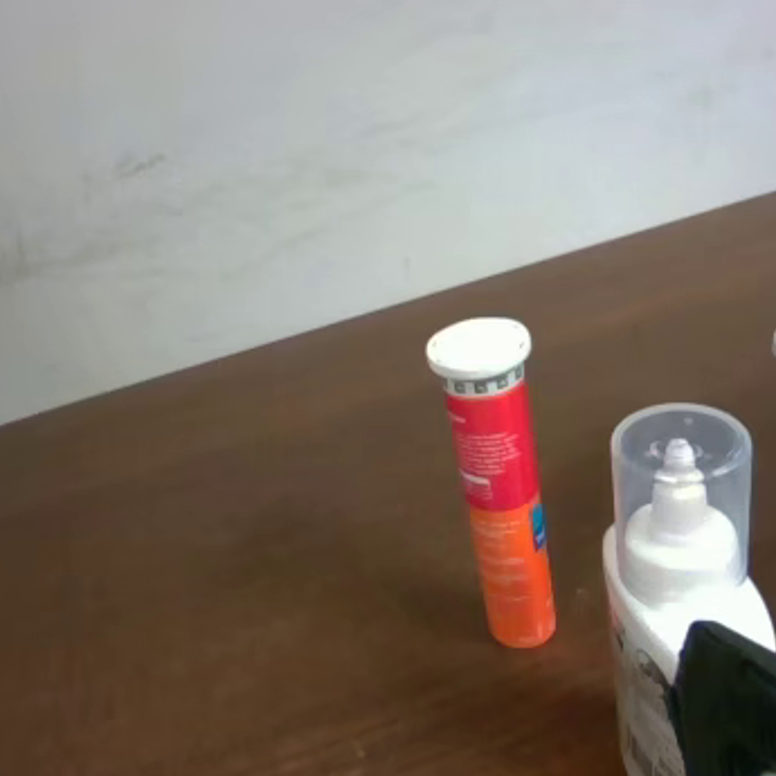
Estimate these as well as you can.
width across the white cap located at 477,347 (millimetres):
34
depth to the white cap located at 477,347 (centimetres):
24.0
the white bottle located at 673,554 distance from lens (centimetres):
17.8
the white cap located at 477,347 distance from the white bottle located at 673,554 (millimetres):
91
